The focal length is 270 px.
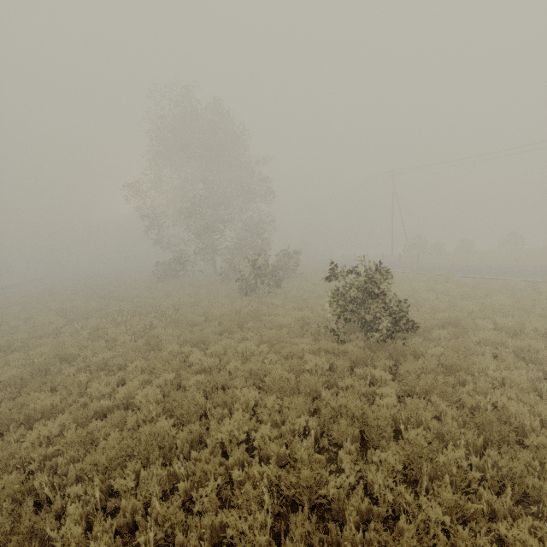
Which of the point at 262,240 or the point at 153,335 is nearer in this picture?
the point at 153,335

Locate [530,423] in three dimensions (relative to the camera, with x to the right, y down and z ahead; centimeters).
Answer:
(465, 272, 495)

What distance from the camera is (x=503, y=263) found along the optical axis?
24.4 metres

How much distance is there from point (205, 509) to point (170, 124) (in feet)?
102

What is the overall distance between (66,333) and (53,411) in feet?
25.2

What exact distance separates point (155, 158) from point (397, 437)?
3463cm

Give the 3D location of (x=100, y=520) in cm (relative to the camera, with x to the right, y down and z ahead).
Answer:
(-249, 356, 394)

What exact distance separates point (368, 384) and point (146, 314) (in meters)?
13.0

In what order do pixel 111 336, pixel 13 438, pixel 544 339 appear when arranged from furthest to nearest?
pixel 111 336 > pixel 544 339 > pixel 13 438

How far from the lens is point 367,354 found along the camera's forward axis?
7953 millimetres

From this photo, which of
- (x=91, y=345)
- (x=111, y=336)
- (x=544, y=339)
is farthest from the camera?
(x=111, y=336)

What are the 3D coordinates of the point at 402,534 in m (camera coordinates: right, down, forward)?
(1.61, 3.27, 3.42)

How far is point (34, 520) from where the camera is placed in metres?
3.77

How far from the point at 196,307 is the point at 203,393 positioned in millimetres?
8796

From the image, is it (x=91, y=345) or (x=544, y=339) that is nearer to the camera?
(x=544, y=339)

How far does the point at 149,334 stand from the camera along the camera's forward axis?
11.3 metres

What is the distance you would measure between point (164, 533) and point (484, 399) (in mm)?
6232

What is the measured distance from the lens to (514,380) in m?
6.07

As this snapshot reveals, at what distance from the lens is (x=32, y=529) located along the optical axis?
3.70m

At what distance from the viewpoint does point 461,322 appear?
1021 cm

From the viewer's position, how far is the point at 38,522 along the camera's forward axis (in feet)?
12.2

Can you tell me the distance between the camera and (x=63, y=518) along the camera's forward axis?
425 centimetres

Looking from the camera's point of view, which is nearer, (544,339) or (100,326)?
(544,339)
